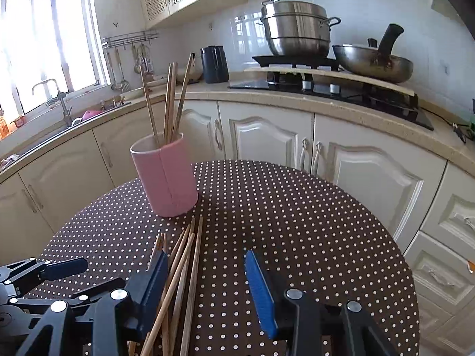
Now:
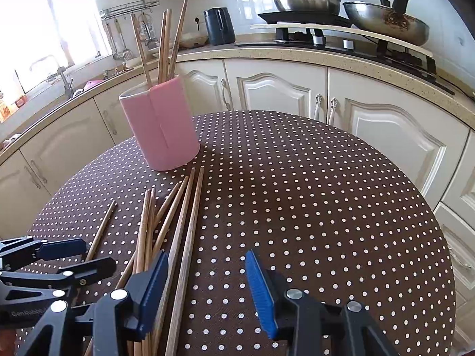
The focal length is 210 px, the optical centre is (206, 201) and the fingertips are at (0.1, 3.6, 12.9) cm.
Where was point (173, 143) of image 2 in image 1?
[176, 194]
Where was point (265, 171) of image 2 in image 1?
[254, 221]
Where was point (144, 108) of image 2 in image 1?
[154, 164]
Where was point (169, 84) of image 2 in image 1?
[177, 144]
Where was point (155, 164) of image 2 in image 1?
[159, 211]
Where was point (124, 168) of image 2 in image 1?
[130, 210]
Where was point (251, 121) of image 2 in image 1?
[243, 172]
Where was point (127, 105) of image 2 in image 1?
[138, 160]
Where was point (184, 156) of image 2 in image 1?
[185, 205]
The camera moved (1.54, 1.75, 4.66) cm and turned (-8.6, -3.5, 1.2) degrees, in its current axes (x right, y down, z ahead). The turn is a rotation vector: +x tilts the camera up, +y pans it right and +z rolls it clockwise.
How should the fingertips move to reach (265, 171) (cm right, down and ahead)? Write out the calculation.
Match in image 1: (254, 221)
Lens distortion: too large to triangulate
Depth by eye: about 22.3 cm
Right of the camera = (x - centre x) * depth / focal length = (265 - 206) * 22.3 / 210 = 6.3 cm
Down from the camera = (y - centre y) * depth / focal length = (171 - 201) * 22.3 / 210 = -3.2 cm
Offset = (right, down, depth) - fingertips = (6.3, -3.2, 22.3) - (0.1, 3.6, 12.9) = (6.2, -6.8, 9.4) cm
If I closed now, would that point be between the fingertips? no
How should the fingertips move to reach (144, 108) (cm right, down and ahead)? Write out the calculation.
Match in image 1: (154, 164)
Lens distortion: too large to triangulate
Depth by eye: about 20.4 cm
Right of the camera: about -6.7 cm
Down from the camera: about -10.1 cm
Offset = (right, down, depth) - fingertips = (-6.7, -10.1, 20.4) - (0.1, 3.6, 12.9) = (-6.8, -13.7, 7.5) cm
If I closed now, would that point be between the fingertips? no
